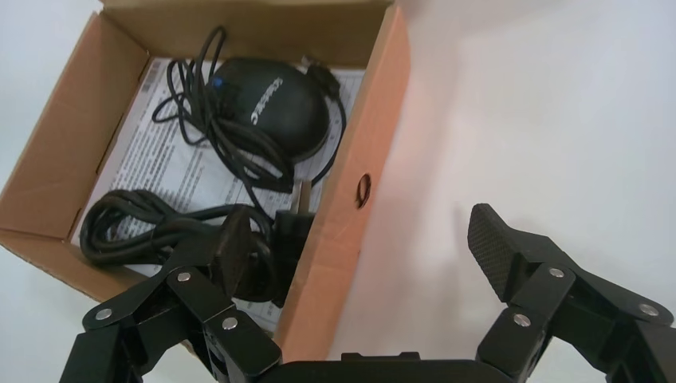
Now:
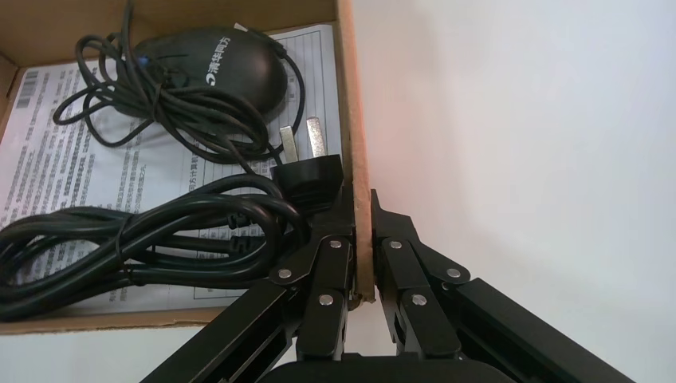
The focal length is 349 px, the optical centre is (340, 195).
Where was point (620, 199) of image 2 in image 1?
out of view
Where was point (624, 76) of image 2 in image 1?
out of view
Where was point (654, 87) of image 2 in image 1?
out of view
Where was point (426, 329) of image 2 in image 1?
on the gripper
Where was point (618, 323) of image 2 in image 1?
out of view
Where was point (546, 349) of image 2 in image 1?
on the gripper
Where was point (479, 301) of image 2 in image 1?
on the gripper
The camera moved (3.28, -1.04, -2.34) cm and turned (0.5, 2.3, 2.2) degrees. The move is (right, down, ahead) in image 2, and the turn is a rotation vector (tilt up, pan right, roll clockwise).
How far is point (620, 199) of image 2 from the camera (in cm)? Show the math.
Match in image 1: out of view, so can't triangulate
Estimated depth ≈ 18.1 cm
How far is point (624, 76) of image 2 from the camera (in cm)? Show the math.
Match in image 1: out of view, so can't triangulate
Estimated depth ≈ 19.2 cm
